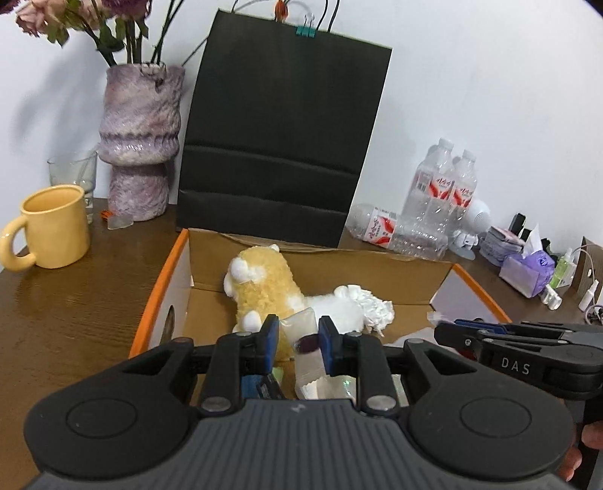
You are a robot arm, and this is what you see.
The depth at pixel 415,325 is 0.316 metres.
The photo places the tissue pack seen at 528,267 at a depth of 0.441 metres.
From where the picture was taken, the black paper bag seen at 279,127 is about 0.351 metres away.
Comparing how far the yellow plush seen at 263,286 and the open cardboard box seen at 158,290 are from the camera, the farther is the yellow plush.
